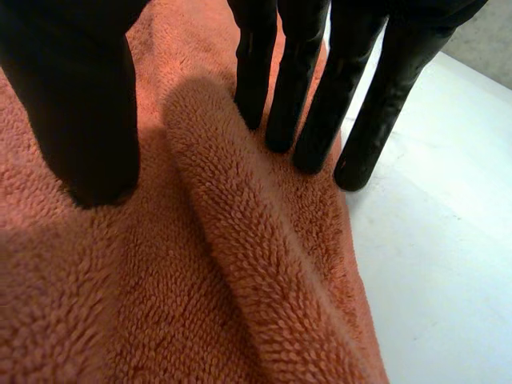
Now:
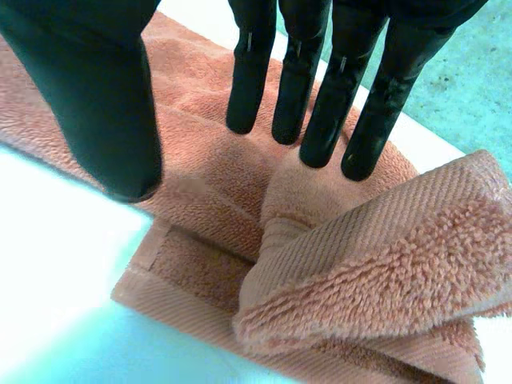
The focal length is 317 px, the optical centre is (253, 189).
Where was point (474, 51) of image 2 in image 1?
out of view
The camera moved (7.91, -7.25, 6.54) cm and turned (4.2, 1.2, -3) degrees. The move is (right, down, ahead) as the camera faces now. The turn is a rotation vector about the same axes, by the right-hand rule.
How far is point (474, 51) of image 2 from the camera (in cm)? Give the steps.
In image 1: out of view, so can't triangulate
Depth by eye: about 47.2 cm
